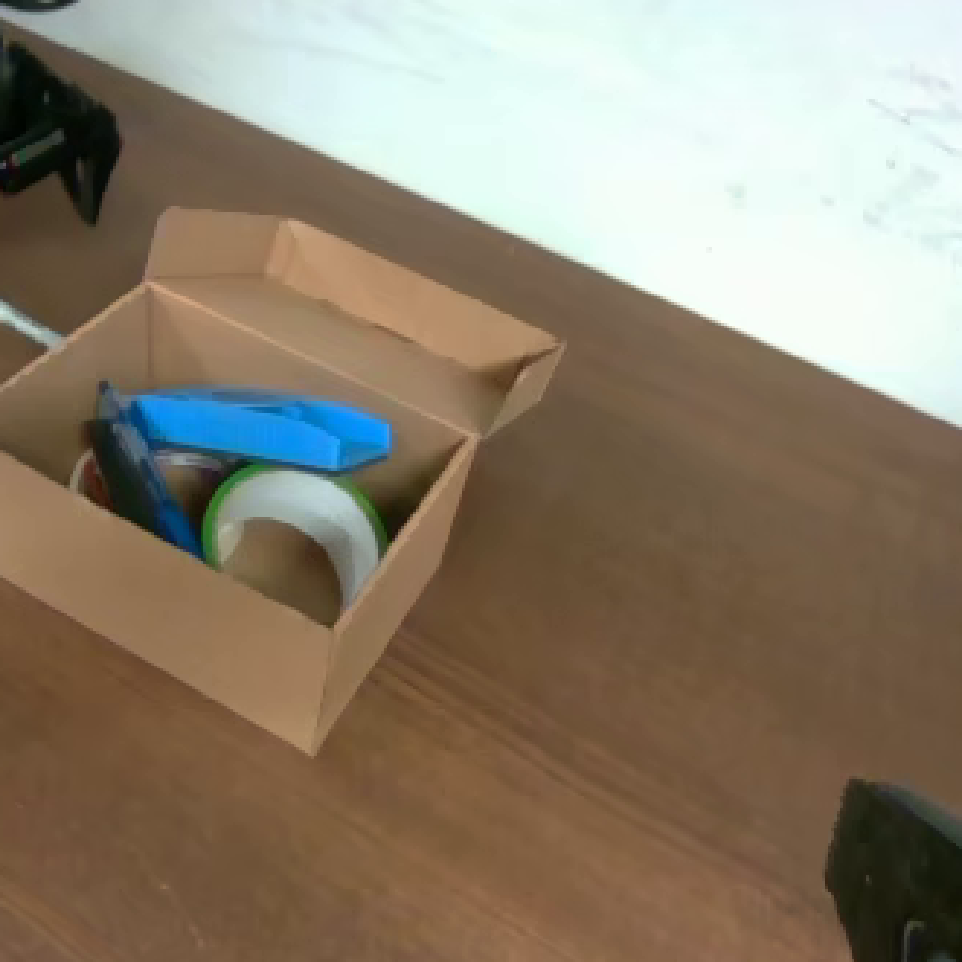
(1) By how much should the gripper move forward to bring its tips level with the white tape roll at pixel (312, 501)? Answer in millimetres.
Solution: 342 mm from the fingertips.
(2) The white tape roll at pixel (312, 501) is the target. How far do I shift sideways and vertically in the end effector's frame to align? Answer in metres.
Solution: Move the gripper 0.040 m to the left and 0.129 m down.
